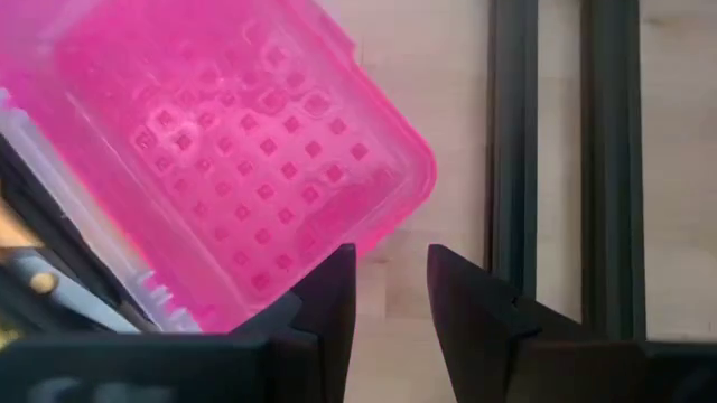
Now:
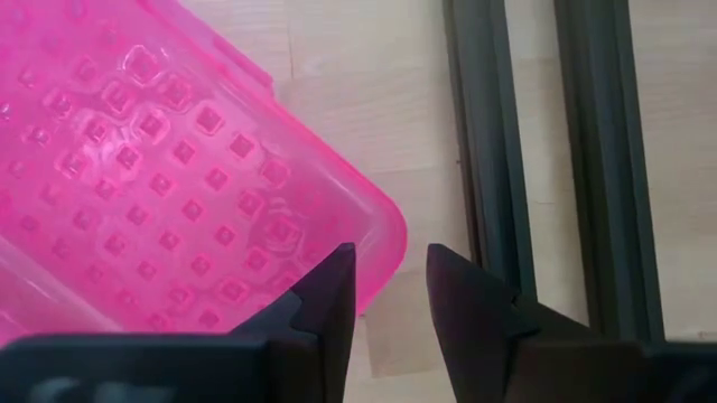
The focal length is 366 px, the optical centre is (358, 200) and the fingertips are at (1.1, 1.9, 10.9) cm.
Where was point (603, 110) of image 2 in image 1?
[611, 125]
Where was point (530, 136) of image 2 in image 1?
[547, 142]
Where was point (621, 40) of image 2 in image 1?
[631, 71]
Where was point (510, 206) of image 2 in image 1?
[522, 193]
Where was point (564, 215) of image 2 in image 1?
[568, 208]
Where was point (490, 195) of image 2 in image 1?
[506, 181]
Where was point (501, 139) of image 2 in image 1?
[521, 137]
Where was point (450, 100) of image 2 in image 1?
[484, 100]
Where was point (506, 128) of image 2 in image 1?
[527, 127]
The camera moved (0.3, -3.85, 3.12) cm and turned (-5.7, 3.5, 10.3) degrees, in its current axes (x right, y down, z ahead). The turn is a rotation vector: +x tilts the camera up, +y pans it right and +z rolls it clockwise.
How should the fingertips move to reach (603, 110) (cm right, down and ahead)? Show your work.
Match in image 1: (611, 125)
Lens distortion: small
With the camera's turn undone = (611, 125) rotated by (5.7, -3.5, -10.3) degrees = (566, 48)
Disparity in y = 48 - 110 = -62 px
Pixels from centre = 48 - 200 = -152 px
Depth = (focal length × move down - pixels from centre × move ahead) / disparity = (366 × (-3.85) - (-152) × 3.12) / (-62) = (-1409.1 - (-474.24)) / (-62) = -934.86 / (-62) = 15.1 cm
Right of the camera ≈ 10.3 cm
Down from the camera ≈ -3.8 cm
From the fingertips = (right, down, depth) - fingertips = (10.3, -3.8, 15.1) - (1.1, 1.9, 10.9) = (9.2, -5.7, 4.2) cm
Is that point where the fingertips would close? no
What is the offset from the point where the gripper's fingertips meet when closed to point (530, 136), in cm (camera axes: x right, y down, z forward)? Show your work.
Match in image 1: (547, 142)
Lens distortion: small
With the camera's turn undone = (547, 142) rotated by (5.7, -3.5, -10.3) degrees = (507, 75)
Disparity in y = 75 - 136 = -61 px
Pixels from centre = 75 - 200 = -125 px
Depth = (focal length × move down - pixels from centre × move ahead) / disparity = (366 × (-3.85) - (-125) × 3.12) / (-61) = (-1409.1 - (-390)) / (-61) = -1019.1 / (-61) = 16.7 cm
Right of the camera = (x - centre x) × depth / focal length = (530 - 358) × 16.7 / 366 = 7.8 cm
Down from the camera = (y - centre y) × depth / focal length = (136 - 200) × 16.7 / 366 = -2.9 cm
From the fingertips = (right, down, depth) - fingertips = (7.8, -2.9, 16.7) - (1.1, 1.9, 10.9) = (6.7, -4.8, 5.8) cm
Is that point where the fingertips would close? no
